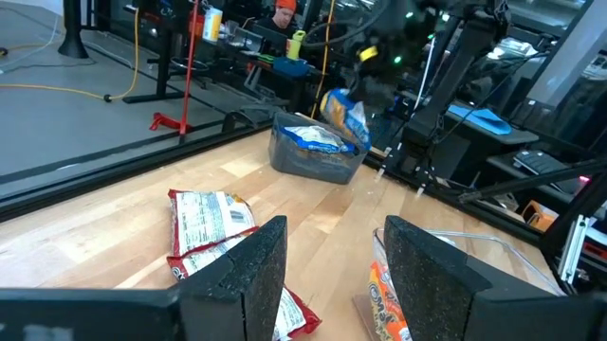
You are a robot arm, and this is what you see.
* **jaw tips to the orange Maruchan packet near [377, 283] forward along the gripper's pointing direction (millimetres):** 177
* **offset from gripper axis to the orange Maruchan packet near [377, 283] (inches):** right by 2.7, then down by 6.8
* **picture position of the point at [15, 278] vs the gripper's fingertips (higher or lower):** lower
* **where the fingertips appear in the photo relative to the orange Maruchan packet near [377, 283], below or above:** above
